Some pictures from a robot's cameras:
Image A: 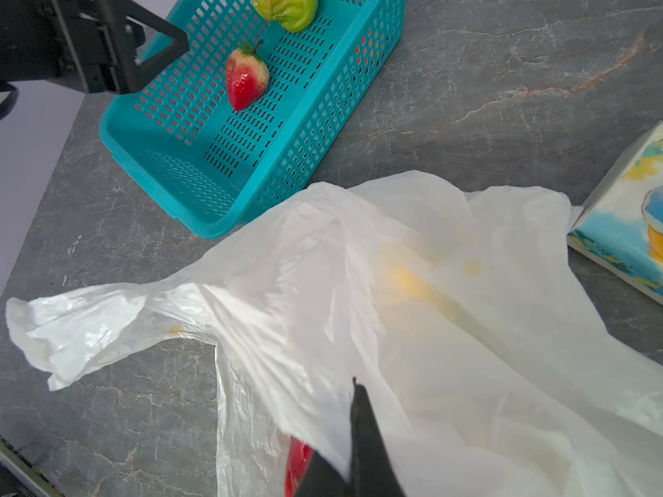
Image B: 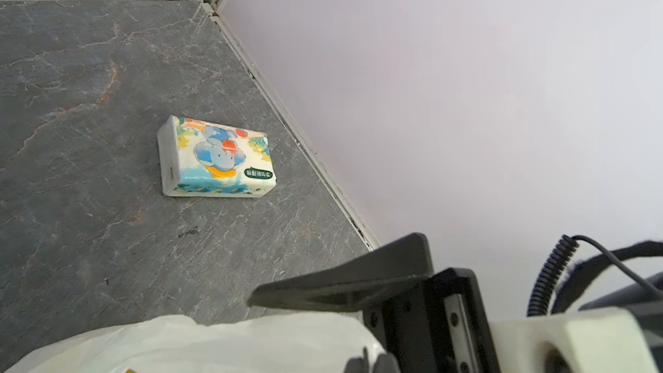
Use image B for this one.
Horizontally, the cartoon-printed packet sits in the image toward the left.
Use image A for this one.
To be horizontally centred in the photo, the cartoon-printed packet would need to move left.
